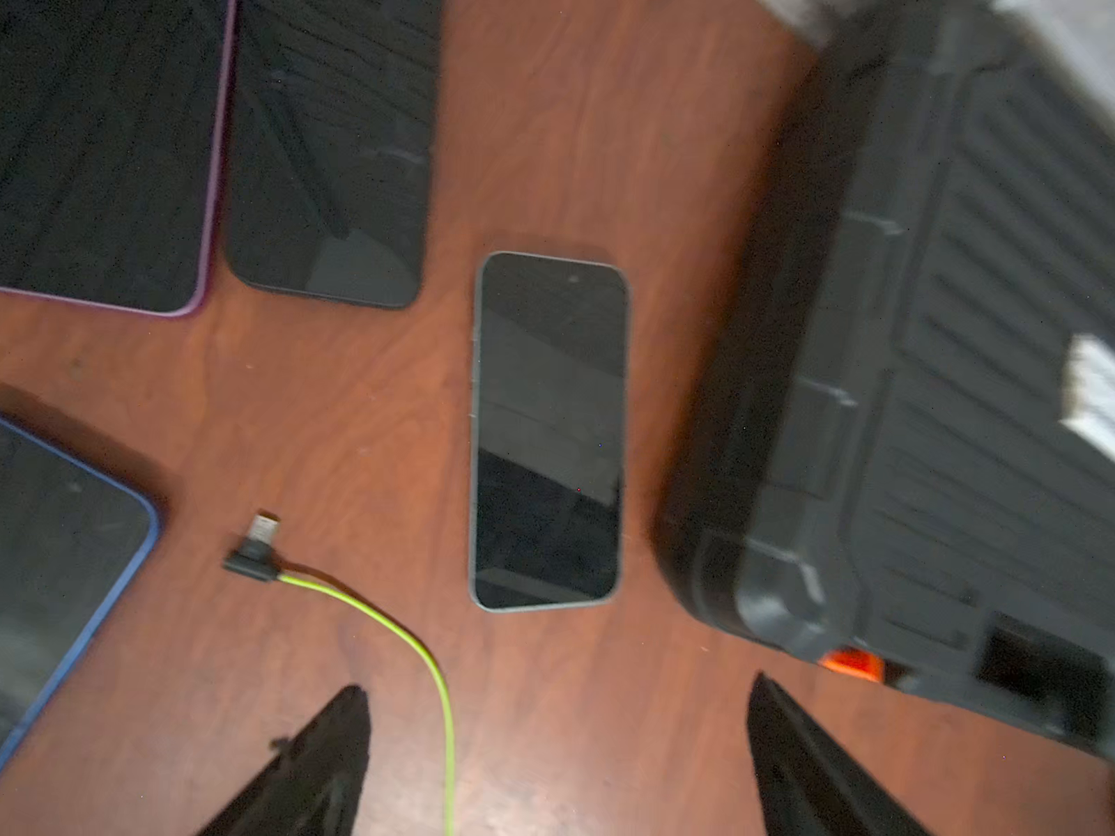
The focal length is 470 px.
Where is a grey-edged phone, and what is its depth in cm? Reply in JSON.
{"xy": [548, 434], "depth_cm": 21.9}
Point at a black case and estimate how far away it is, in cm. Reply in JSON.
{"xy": [989, 363], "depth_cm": 20.3}
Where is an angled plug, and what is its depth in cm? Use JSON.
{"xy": [257, 554], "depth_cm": 18.3}
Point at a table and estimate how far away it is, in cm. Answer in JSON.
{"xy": [626, 145], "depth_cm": 23.7}
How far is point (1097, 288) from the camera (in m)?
0.227
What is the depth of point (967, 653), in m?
0.193
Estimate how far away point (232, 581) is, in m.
0.185
